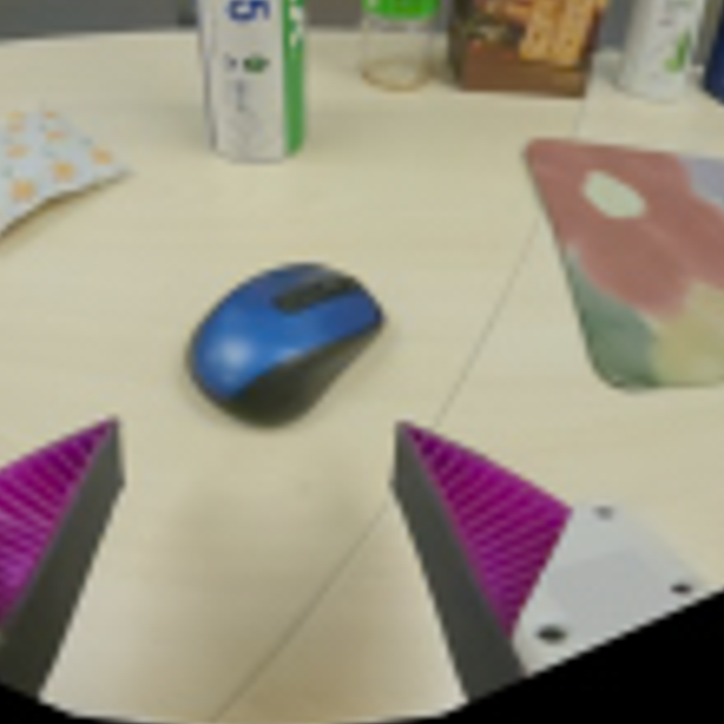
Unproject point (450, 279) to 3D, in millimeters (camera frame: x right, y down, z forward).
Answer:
(48, -42, 303)

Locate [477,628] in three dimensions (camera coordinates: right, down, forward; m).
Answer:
(0.023, 0.050, 0.096)

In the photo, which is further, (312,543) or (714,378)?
(714,378)

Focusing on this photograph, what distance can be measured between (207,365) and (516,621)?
0.571 feet

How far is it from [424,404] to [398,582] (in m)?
0.082

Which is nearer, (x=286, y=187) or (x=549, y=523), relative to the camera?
(x=549, y=523)

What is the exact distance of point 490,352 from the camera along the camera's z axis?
278mm

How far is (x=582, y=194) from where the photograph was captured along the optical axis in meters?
0.348

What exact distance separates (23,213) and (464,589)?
306mm

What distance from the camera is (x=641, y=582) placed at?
0.089 metres

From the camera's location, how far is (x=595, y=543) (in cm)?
10.5

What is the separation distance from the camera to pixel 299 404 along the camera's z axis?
239mm

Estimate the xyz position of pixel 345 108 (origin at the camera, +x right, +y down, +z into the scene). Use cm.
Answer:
(-0.9, -18.4, 39.5)

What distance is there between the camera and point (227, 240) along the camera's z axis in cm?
30.7

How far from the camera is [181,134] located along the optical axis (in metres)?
0.364

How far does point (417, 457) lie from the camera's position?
0.148 meters

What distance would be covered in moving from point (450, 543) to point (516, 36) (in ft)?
1.302

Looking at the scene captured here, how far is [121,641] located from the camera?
0.608 ft

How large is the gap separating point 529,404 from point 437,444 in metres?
0.121

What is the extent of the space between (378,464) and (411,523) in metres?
0.090

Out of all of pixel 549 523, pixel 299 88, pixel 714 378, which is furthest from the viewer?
pixel 299 88

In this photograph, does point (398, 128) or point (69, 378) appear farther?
point (398, 128)

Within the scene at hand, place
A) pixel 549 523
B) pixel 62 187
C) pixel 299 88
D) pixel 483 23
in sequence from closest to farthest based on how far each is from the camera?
pixel 549 523 < pixel 62 187 < pixel 299 88 < pixel 483 23
